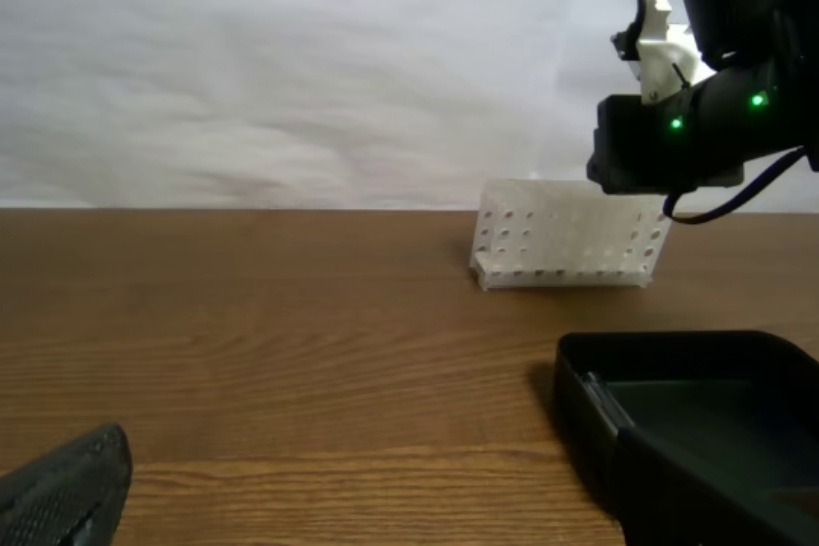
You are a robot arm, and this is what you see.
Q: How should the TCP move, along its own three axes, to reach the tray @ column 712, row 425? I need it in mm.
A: 233 millimetres to the right / 168 millimetres down / 190 millimetres forward.
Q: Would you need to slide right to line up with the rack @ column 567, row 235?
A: Yes.
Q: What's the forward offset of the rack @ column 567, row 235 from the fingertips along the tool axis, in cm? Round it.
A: 37 centimetres.
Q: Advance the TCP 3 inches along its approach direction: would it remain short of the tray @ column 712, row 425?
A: Yes.
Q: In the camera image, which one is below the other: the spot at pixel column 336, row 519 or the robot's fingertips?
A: The spot at pixel column 336, row 519.
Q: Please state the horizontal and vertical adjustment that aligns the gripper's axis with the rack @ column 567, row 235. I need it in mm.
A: 181 millimetres to the right / 100 millimetres down.
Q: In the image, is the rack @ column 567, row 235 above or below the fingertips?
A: Above.
